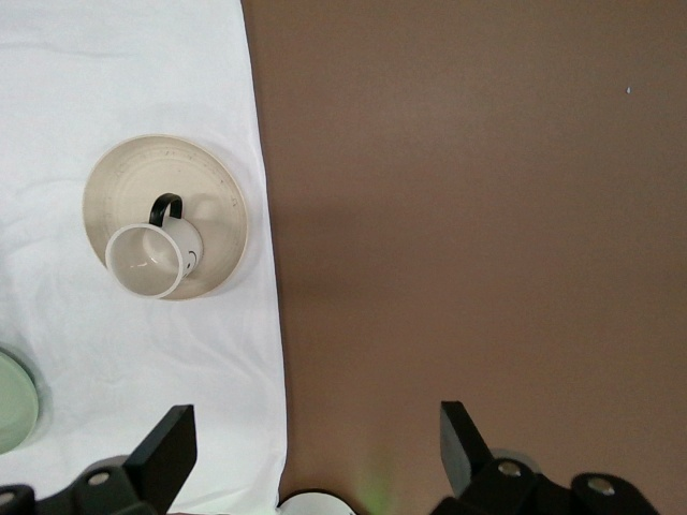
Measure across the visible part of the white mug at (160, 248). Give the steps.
True span ≈ 11.5 cm
Opposite edges: (119, 281), (191, 224)
Apparent span = √((191 - 119)² + (281 - 224)²) = 92 px
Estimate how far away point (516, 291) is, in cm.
59.6
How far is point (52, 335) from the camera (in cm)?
63.1
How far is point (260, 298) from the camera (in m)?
0.61
